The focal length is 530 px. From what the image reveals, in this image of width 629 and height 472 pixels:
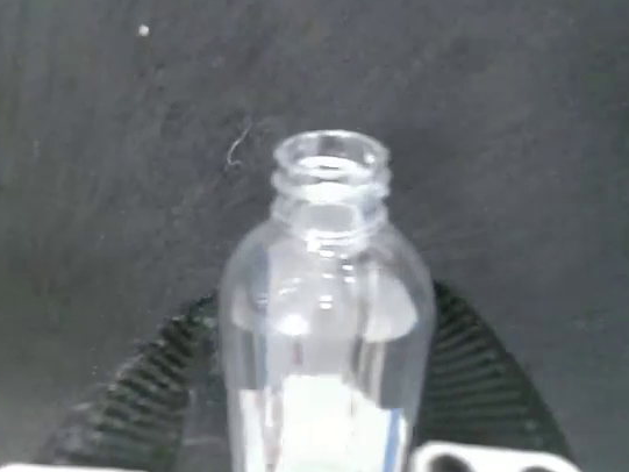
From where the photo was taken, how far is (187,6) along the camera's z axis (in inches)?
4.16

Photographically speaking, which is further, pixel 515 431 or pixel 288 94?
pixel 288 94

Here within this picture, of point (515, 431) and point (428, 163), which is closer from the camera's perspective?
point (515, 431)

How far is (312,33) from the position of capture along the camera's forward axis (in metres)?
0.11

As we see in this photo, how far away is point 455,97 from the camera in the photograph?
11.7 centimetres

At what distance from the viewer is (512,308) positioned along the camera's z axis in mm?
145

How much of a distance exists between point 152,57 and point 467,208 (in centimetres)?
8.0

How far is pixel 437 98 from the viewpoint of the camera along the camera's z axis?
0.12 metres

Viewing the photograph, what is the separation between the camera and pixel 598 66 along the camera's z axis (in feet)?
0.38

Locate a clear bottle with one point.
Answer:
[324, 310]

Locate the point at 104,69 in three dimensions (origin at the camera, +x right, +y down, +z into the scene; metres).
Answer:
(-0.045, -0.036, 0.112)

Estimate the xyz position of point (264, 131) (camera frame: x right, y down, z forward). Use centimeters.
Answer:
(-1.1, -2.4, 12.0)

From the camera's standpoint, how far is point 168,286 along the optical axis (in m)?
0.14

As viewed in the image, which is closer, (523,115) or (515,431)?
(515,431)

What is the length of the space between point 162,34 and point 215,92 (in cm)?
1.6

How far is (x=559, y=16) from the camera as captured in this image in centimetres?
11.1

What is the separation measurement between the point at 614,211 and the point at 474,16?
60mm

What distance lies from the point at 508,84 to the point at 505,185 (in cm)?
2.4
